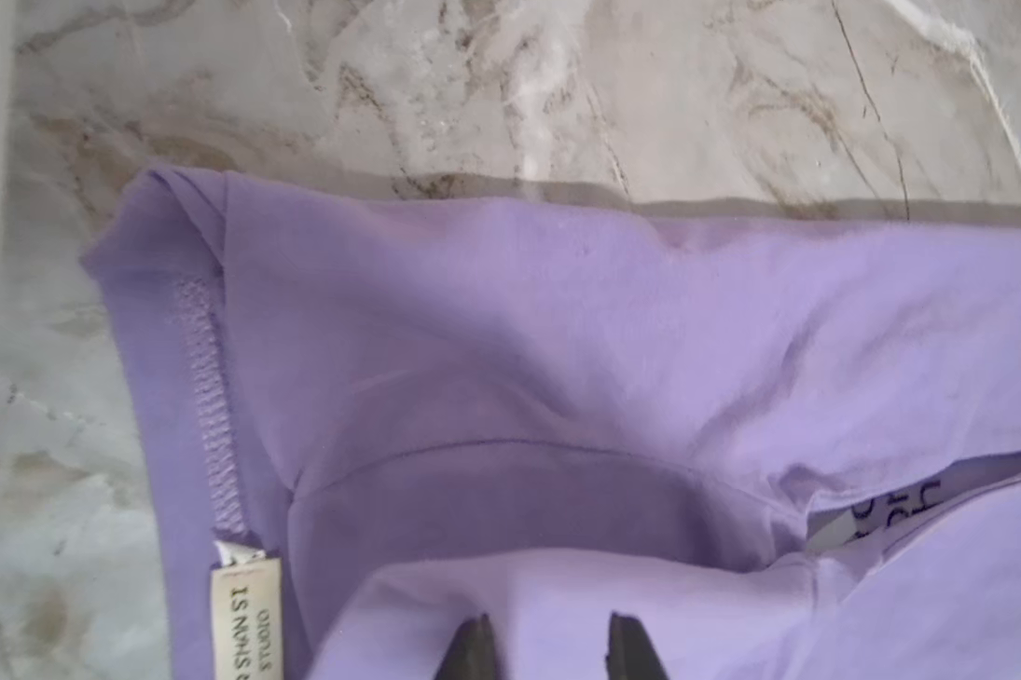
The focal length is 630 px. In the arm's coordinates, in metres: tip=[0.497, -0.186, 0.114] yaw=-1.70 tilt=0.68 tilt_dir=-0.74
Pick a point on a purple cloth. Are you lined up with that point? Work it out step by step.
Purple cloth: at (532, 414)
Going straight down, the gripper lands at: (408, 510)
Offset right in the image ≈ 0.036 m
Offset up in the image ≈ 0.025 m
Image right, in the arm's axes = (cos(yaw), sin(yaw)) = (cos(-1.70), sin(-1.70)) = (-0.129, -0.992)
Image up, in the arm's axes = (-sin(yaw), cos(yaw)) = (0.992, -0.129)
Move = offset right × image right + offset up × image up = 0.036 × (-0.129, -0.992) + 0.025 × (0.992, -0.129) = (0.020, -0.039) m
Target = tip + move = (0.497, -0.186) + (0.020, -0.039) = (0.517, -0.225) m
Length of the move = √(0.020² + (-0.039)²) = 0.044 m
Lined up (within 0.02 m)? 0.044 ≥ 0.02, so no
